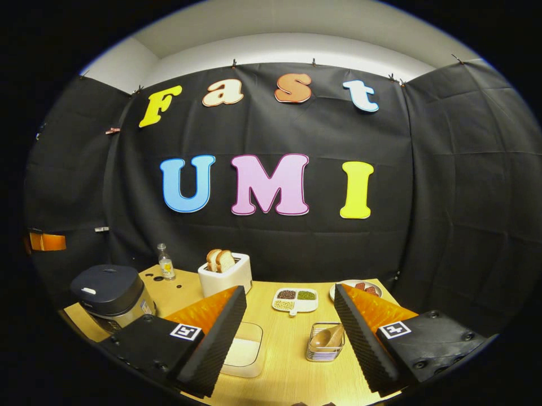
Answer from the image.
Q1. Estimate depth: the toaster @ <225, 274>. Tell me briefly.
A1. Looking through the camera, the toaster @ <225, 274> is about 50.0 cm away.

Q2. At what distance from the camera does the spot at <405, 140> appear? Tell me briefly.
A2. In camera coordinates, the spot at <405, 140> has a depth of 78.2 cm.

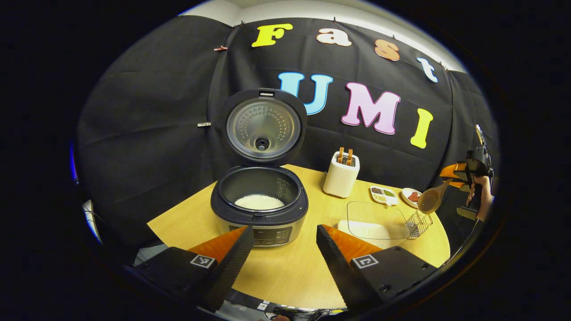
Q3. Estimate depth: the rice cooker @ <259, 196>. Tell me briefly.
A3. Looking through the camera, the rice cooker @ <259, 196> is about 44.6 cm away.

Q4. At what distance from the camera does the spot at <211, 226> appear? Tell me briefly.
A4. In camera coordinates, the spot at <211, 226> has a depth of 34.3 cm.

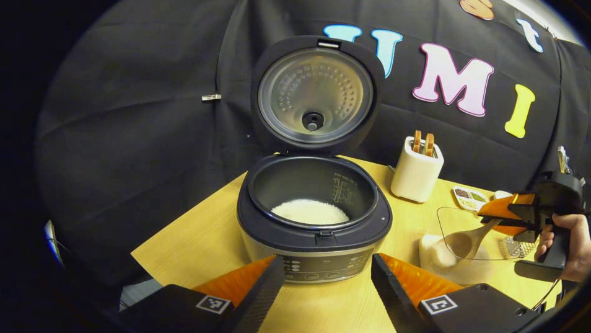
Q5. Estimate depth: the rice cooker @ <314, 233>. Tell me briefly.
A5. Looking through the camera, the rice cooker @ <314, 233> is about 21.9 cm away.

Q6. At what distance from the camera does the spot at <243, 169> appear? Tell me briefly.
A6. In camera coordinates, the spot at <243, 169> has a depth of 102.3 cm.

